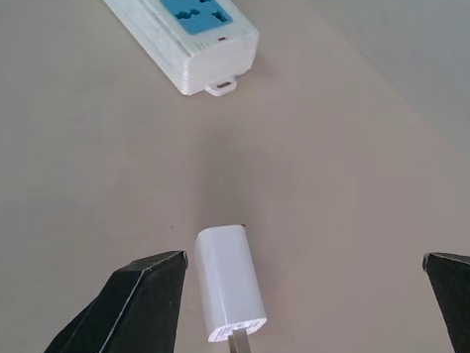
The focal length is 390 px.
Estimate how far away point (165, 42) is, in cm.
24.5
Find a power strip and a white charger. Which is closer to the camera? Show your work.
Power strip: pixel (197, 36), depth ≈ 24.3 cm
White charger: pixel (228, 284), depth ≈ 19.0 cm
Comparison: 19.0 < 24.3
Answer: white charger
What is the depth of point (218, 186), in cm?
24.1
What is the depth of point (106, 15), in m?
0.272
